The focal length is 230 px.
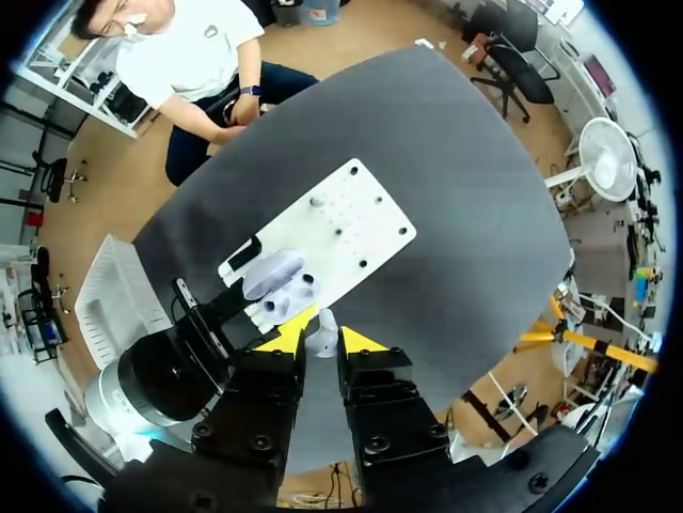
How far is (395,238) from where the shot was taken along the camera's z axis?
0.339 meters

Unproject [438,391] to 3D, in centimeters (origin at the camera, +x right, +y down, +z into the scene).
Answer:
(21.0, 27.5, 33.6)

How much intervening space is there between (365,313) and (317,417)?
9.17 inches

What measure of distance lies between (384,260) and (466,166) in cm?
24.2

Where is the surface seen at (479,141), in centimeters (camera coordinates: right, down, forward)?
(30.4, -21.8, 34.4)

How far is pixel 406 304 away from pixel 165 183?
1574 mm

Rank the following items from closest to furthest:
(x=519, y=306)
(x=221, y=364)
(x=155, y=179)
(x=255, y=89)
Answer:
(x=221, y=364), (x=519, y=306), (x=255, y=89), (x=155, y=179)

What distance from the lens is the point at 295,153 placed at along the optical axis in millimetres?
357

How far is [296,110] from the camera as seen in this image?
35.9 cm

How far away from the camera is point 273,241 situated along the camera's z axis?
0.347 meters

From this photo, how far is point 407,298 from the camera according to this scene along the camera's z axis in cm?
34.3

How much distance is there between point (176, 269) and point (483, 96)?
0.769m

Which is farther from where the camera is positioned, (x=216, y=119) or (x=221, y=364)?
(x=216, y=119)

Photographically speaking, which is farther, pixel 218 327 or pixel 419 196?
pixel 419 196

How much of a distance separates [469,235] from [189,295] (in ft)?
1.349

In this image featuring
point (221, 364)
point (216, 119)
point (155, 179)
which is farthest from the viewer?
point (155, 179)

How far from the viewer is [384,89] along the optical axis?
0.353 meters

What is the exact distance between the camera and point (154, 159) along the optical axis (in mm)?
1192

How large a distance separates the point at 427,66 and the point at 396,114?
0.194 m

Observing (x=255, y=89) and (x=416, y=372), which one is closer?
(x=416, y=372)

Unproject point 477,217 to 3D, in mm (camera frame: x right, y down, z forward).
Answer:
(267, -57, 341)

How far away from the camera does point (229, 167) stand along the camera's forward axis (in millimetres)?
363

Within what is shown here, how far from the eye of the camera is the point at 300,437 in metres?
0.344
